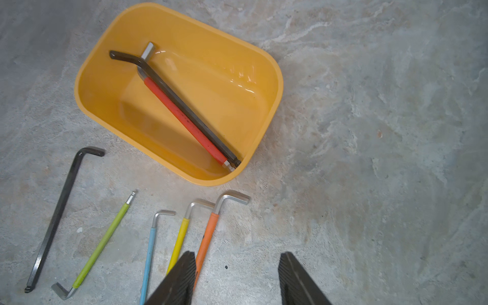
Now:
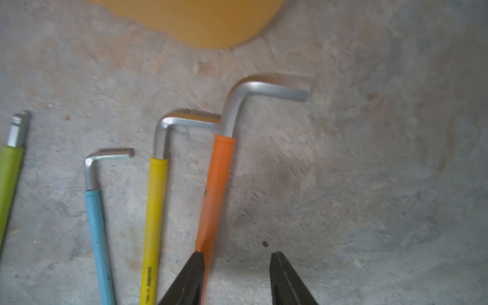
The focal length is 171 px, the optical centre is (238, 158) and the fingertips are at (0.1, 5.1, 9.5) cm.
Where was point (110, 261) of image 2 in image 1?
[151, 265]
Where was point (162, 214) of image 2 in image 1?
[182, 243]
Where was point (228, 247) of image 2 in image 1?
[208, 266]
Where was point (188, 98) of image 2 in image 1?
[202, 194]
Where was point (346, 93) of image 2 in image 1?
[265, 202]
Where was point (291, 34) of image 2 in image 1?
[244, 177]
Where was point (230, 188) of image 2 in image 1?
[214, 236]
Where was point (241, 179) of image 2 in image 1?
[219, 232]
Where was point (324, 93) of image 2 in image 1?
[256, 201]
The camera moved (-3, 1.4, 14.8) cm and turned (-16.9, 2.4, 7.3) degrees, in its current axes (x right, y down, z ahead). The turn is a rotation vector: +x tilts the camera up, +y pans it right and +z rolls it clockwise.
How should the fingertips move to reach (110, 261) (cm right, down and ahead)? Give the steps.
In image 1: (151, 265)
Lens distortion: small
Corrected for the turn = (151, 265) rotated by (16.9, -2.4, -7.3) degrees = (164, 215)
Parallax in x = 164 - 110 = 54 px
Pixels from centre = 164 - 238 = -74 px
Depth = (focal length × move right - pixels from centre × move ahead) / parallax = (171 × (-3) - (-74) × 14.8) / 54 = (-513 - (-1095.2)) / 54 = 582.2 / 54 = 10.8 cm
Right of the camera ≈ -8.1 cm
Down from the camera ≈ 6.0 cm
Offset = (right, down, depth) - fingertips = (-8.1, 6.0, 10.8) - (0.1, 5.1, 9.5) = (-8.2, 0.9, 1.3) cm
Between the fingers? no
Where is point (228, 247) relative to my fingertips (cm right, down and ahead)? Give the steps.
In image 1: (208, 266)
Lens distortion: small, but non-square pixels can throw off triangulation
Depth by eye ≈ 11.0 cm
Right of the camera ≈ -0.6 cm
Down from the camera ≈ 5.3 cm
Offset = (right, down, depth) - fingertips = (-0.6, 5.3, 11.0) - (0.1, 5.1, 9.5) = (-0.7, 0.2, 1.5) cm
Between the fingers? maybe
